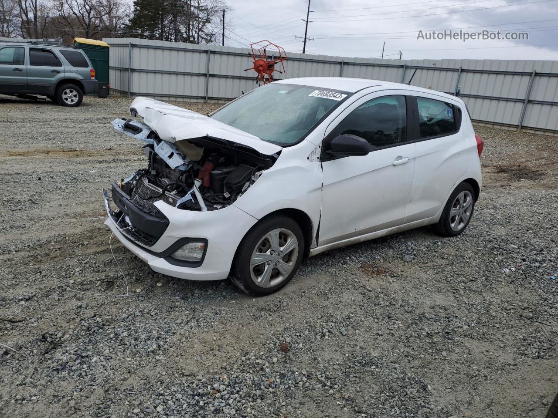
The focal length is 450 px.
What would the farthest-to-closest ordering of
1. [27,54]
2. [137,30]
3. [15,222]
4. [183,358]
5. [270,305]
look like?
[137,30] → [27,54] → [15,222] → [270,305] → [183,358]

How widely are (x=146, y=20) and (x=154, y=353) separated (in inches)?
1734

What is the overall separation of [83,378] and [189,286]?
1260 mm

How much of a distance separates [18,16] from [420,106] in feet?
175

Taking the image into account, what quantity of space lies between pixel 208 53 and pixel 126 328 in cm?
1717

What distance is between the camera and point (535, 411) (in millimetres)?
2766

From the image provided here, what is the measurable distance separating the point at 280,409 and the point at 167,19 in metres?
44.2

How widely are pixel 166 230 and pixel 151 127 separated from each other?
881mm

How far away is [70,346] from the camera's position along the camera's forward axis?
2.96 metres

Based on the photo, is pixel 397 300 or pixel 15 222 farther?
pixel 15 222

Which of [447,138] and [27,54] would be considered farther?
[27,54]

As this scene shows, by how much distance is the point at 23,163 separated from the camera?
7.41 meters

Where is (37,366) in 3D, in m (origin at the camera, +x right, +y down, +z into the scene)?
(-1.48, 0.97, 2.76)

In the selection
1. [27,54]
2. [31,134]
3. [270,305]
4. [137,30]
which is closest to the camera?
[270,305]

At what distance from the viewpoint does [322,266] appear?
4430 mm

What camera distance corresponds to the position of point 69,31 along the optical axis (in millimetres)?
47719

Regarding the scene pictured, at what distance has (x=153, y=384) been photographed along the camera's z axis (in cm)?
272

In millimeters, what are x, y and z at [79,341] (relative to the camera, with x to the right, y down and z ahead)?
(-1340, 887, 3025)

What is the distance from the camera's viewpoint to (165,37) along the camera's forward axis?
42.2 m

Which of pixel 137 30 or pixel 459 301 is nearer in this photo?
pixel 459 301

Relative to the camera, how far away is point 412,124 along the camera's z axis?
463 centimetres

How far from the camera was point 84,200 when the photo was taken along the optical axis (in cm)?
577

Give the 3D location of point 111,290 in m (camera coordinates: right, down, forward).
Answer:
(-1.37, 0.66, 3.68)
